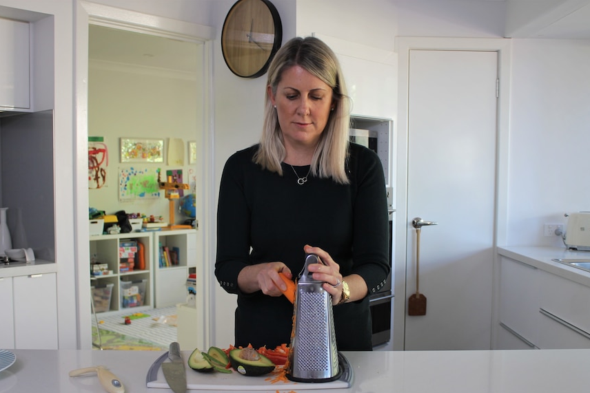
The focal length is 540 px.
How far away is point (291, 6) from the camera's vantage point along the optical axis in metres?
2.59

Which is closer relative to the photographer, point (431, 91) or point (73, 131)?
point (73, 131)

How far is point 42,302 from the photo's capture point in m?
2.43

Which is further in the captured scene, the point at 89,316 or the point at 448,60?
the point at 448,60

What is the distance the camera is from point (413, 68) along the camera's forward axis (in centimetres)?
318

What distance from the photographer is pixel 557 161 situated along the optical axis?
3.29m

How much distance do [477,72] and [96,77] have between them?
150 inches

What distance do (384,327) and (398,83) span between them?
1.40 metres

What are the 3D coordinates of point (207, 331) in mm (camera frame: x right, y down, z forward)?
(-514, 797, 3177)

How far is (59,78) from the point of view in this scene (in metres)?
2.46

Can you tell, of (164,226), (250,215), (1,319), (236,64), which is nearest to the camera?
(250,215)

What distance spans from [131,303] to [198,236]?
2633 mm

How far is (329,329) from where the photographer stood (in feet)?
3.57

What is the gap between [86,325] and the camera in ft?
8.45

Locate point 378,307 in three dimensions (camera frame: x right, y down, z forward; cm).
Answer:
(46, 61, 293)

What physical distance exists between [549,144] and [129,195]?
4.03 m

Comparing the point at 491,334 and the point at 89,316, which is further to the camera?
the point at 491,334

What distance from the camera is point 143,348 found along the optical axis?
418 cm

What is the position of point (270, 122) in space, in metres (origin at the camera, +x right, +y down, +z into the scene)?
(-0.07, -0.21, 1.51)

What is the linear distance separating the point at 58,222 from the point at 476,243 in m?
2.36

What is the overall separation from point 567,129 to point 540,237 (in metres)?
0.68

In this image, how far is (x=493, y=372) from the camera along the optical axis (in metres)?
1.19

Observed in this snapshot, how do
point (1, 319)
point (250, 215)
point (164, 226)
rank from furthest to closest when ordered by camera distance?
1. point (164, 226)
2. point (1, 319)
3. point (250, 215)
